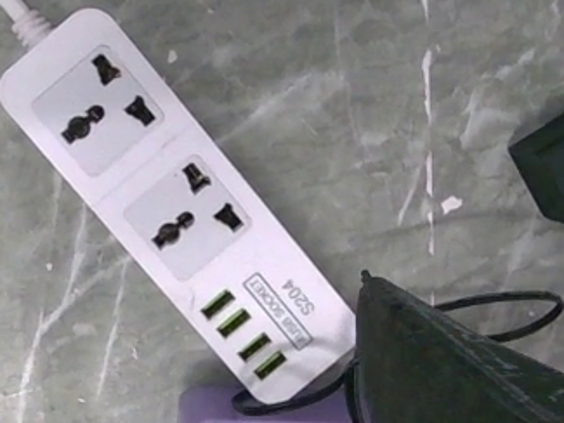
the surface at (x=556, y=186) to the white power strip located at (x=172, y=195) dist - 146 millimetres
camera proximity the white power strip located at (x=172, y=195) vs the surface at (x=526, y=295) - the white power strip located at (x=172, y=195)
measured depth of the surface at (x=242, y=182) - 269 millimetres
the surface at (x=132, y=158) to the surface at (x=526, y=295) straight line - 177 millimetres
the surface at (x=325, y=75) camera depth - 299 millimetres
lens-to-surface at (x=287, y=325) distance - 281 millimetres
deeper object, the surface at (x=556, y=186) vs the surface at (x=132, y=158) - the surface at (x=556, y=186)
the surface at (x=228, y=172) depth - 267 millimetres
